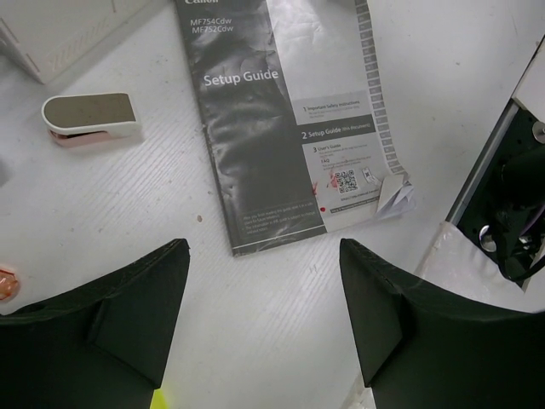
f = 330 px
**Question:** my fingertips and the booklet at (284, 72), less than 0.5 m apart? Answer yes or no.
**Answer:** yes

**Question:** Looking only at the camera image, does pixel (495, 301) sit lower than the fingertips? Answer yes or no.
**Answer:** yes

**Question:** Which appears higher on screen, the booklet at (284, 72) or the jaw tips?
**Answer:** the booklet at (284, 72)

